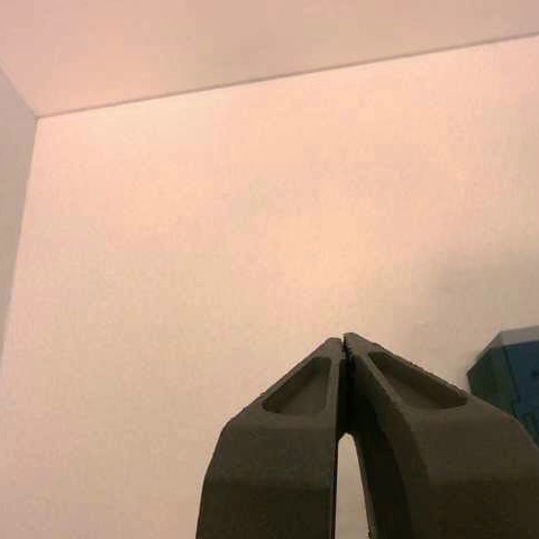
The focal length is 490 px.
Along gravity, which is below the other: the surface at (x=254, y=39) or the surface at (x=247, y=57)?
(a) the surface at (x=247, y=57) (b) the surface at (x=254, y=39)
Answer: a
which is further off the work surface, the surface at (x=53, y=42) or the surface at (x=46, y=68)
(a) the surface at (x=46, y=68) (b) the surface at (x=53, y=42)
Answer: b
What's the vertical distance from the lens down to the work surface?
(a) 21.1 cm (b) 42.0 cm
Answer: b
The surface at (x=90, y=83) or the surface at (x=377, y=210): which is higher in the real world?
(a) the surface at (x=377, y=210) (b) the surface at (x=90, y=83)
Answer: b
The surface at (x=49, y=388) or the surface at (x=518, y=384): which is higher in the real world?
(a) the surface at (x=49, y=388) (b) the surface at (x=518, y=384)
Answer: b
